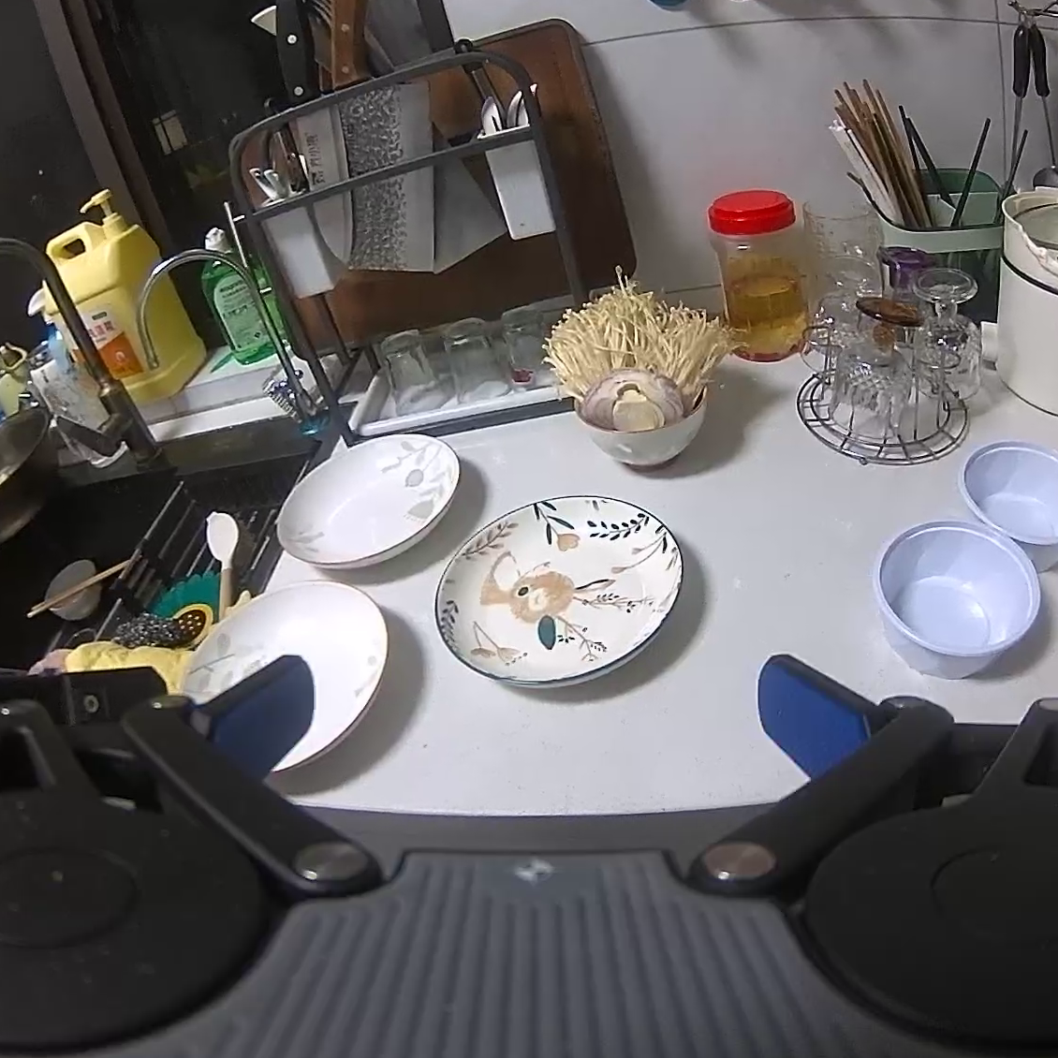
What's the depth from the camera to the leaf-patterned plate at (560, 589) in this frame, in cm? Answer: I'd say 52.9cm.
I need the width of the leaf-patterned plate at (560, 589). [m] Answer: Best guess: 0.183m.
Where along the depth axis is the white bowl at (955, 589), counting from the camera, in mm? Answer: It's about 439mm away.
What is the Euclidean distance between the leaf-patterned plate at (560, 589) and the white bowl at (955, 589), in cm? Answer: I get 30.2cm.
